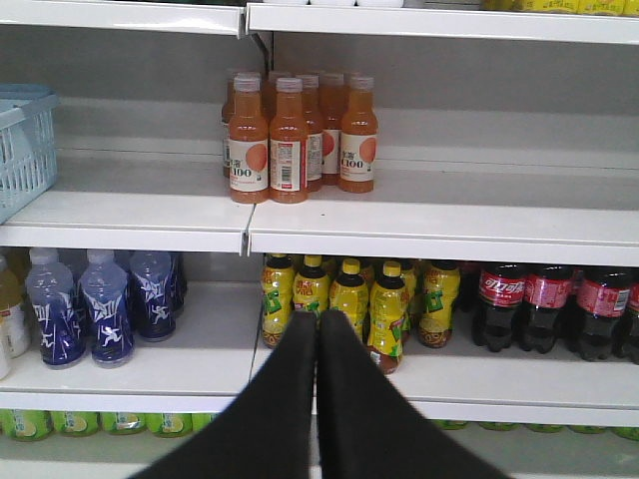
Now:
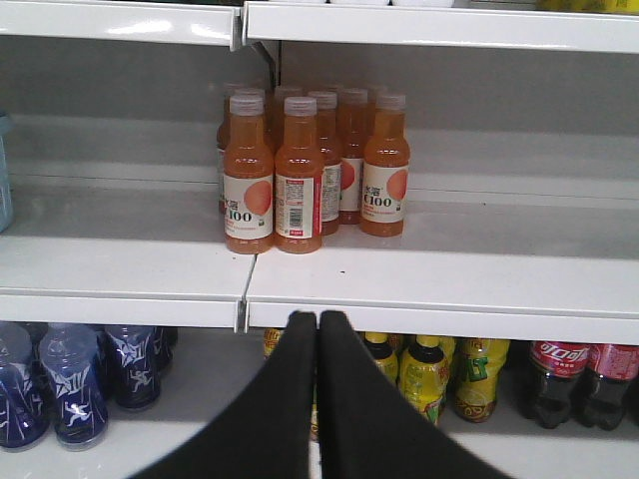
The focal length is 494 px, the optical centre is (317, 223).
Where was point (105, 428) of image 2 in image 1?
[131, 352]
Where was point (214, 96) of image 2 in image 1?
[218, 81]
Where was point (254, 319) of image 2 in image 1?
[255, 246]
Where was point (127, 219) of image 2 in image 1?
[149, 180]
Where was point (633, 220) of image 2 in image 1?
[564, 182]
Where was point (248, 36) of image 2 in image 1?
[249, 28]
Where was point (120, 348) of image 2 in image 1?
[144, 286]
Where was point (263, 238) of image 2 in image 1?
[260, 190]
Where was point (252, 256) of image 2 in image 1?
[251, 205]
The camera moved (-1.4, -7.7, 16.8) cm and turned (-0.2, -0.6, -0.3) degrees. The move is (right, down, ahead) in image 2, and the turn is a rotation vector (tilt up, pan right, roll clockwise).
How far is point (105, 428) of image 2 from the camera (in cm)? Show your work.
Same point in image 1: (131, 352)
Lens distortion: small
Corrected for the turn = (131, 352) rotated by (0.2, 0.6, 0.3) degrees = (136, 349)
Shift in y = 349 − 428 = -79 px
Pixels from centre = 349 − 223 = 126 px
Depth = (focal length × move down − pixels from centre × move ahead) / shift = (494 × (-7.7) − 126 × 16.8) / (-79) = (-3803.8 − 2116.8) / (-79) = -5920.6 / (-79) = 74.9 cm
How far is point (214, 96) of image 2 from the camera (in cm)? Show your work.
Same point in image 1: (218, 81)
Lens distortion: small
Corrected for the turn = (218, 81) rotated by (0.2, 0.6, 0.3) degrees = (224, 79)
Shift in y = 79 − 96 = -17 px
Pixels from centre = 79 − 223 = -144 px
Depth = (focal length × move down − pixels from centre × move ahead) / shift = (494 × (-7.7) − (-144) × 16.8) / (-17) = (-3803.8 − (-2419.2)) / (-17) = -1384.6 / (-17) = 81.4 cm
